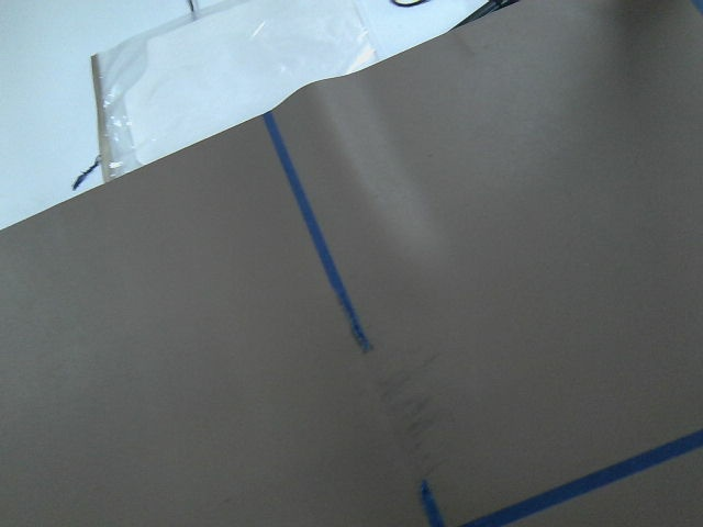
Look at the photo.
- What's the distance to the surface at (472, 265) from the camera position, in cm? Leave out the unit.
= 41.1
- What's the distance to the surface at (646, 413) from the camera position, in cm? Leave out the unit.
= 34.4
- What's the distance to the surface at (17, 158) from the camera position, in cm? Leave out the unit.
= 62.6
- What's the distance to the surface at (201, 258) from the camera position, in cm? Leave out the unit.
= 46.1
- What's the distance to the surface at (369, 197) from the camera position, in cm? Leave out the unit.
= 45.3
